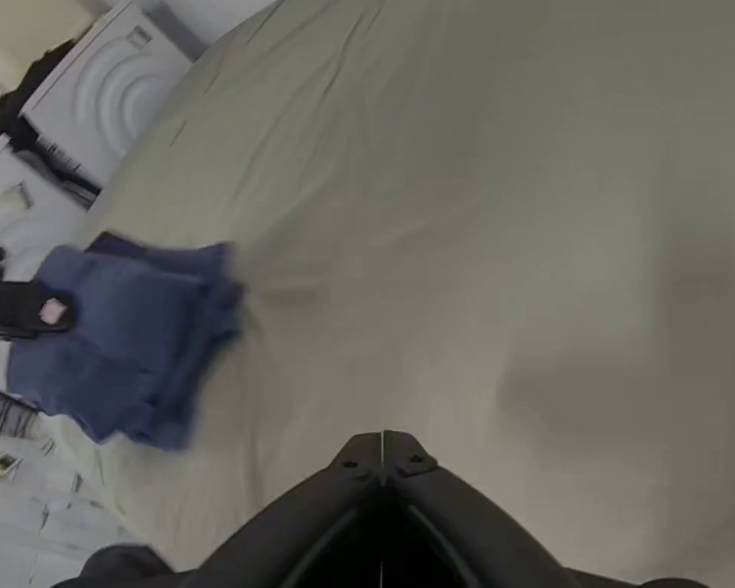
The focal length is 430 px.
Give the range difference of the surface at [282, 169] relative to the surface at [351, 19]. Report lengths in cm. About -12.2 cm
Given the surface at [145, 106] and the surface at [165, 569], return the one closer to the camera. The surface at [165, 569]
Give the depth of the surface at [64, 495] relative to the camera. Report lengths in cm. About 137.6 cm
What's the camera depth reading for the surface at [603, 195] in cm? About 20.3 cm
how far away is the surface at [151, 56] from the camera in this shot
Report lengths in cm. About 116.6 cm
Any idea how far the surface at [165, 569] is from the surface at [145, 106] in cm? About 131.1 cm
